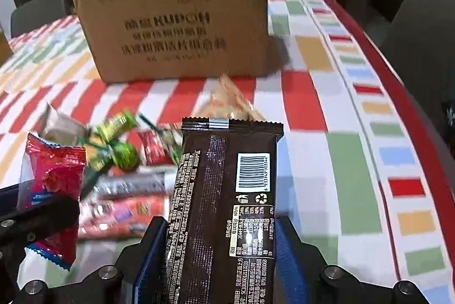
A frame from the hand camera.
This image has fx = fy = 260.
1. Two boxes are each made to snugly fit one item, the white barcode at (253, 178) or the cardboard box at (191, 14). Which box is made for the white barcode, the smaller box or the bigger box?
the smaller box
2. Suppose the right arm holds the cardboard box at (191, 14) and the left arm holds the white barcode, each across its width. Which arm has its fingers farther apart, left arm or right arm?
right arm
